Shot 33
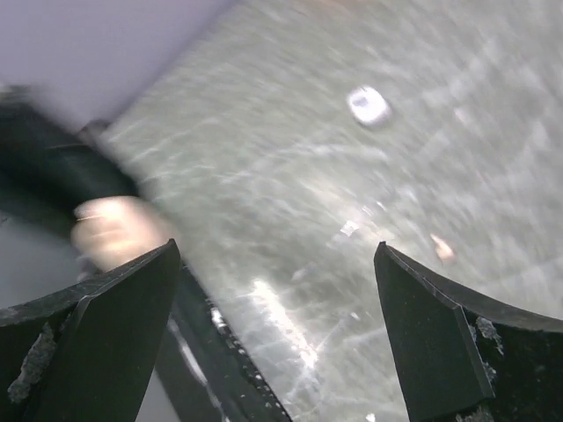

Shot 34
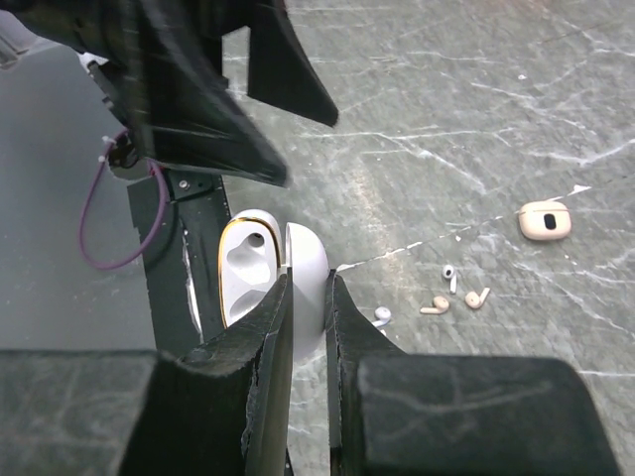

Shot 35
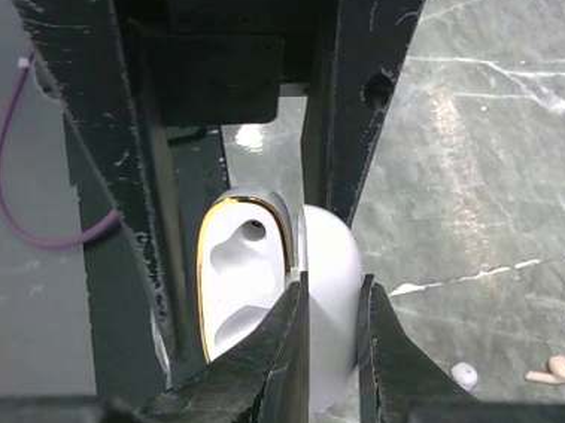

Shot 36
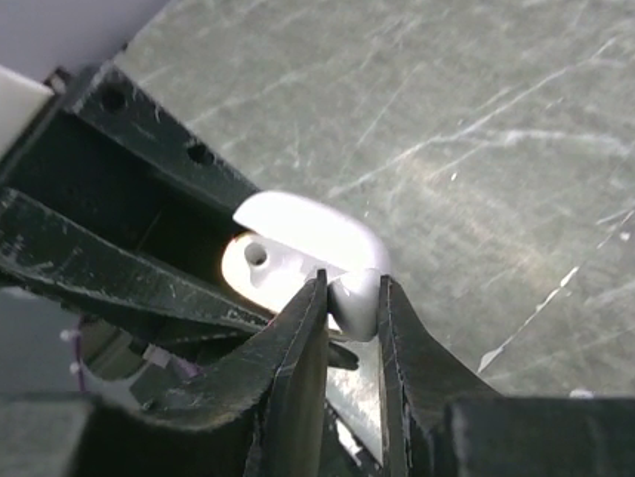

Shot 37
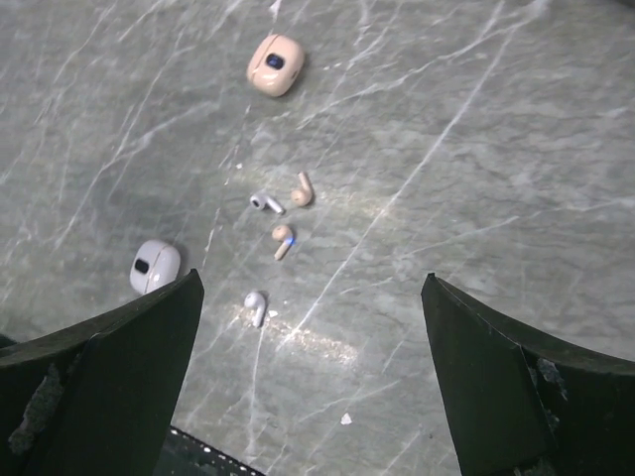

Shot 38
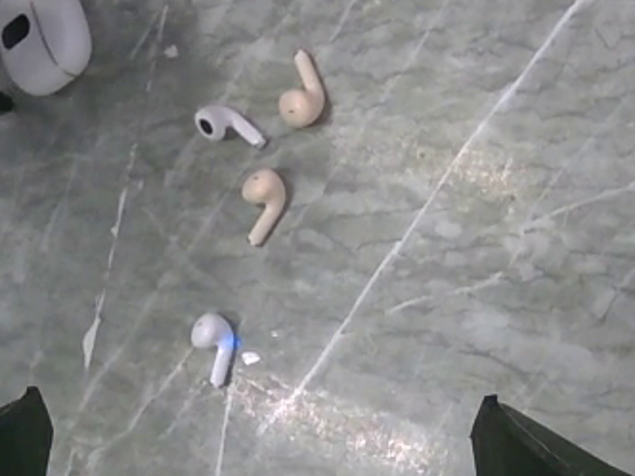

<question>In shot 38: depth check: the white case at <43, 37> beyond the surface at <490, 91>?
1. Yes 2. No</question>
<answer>1</answer>
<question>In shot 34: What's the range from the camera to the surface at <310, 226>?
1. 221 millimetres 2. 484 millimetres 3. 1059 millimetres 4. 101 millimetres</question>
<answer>2</answer>
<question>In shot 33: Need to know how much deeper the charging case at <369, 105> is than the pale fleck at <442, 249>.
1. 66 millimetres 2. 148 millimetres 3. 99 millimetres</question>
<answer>3</answer>
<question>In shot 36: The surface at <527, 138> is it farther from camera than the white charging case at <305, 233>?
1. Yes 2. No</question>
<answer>1</answer>
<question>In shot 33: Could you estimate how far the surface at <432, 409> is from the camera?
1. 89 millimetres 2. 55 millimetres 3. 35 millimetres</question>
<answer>1</answer>
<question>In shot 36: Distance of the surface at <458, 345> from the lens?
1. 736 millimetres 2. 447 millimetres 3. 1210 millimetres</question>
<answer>2</answer>
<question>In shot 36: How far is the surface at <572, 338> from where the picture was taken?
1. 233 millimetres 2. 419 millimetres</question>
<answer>2</answer>
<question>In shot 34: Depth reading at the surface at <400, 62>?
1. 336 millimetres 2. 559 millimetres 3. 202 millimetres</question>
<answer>2</answer>
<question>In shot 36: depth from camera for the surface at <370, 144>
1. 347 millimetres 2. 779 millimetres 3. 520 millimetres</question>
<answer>3</answer>
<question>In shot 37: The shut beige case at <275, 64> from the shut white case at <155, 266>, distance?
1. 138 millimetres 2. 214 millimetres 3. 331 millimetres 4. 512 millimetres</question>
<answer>2</answer>
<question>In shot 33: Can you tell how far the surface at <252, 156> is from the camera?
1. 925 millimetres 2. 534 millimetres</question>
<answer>2</answer>
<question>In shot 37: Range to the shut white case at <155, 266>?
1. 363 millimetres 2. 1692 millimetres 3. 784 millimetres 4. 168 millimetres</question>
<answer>1</answer>
